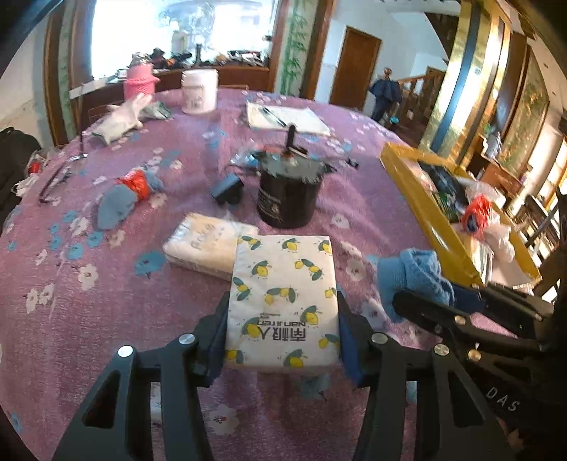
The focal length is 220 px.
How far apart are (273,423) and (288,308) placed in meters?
0.074

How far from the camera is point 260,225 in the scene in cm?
20.0

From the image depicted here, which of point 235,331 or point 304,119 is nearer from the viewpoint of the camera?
point 235,331

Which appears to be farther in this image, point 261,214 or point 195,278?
point 261,214

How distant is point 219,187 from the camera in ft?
0.692

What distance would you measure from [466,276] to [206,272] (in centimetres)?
23.7

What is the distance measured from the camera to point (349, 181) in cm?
28.7

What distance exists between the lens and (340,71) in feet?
11.745

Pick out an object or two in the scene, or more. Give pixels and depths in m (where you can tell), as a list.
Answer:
- pink bottle (140, 80): 0.319 m
- plain white tissue pack (209, 248): 0.152 m
- red band (138, 184)
- white jar (199, 90): 0.383 m
- round desk (89, 319)
- black motor (289, 197): 0.180 m

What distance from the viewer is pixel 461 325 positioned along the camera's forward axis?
0.077 m

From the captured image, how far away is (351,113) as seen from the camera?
637mm

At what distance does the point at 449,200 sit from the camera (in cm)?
23.5

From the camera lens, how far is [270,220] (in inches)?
7.87

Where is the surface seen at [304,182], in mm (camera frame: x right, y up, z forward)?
(18, 45, 170)

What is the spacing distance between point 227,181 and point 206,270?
4.05 inches

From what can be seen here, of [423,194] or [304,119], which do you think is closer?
[423,194]

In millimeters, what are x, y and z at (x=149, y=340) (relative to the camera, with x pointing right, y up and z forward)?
(-88, -67, 113)

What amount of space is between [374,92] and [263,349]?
3.388 meters
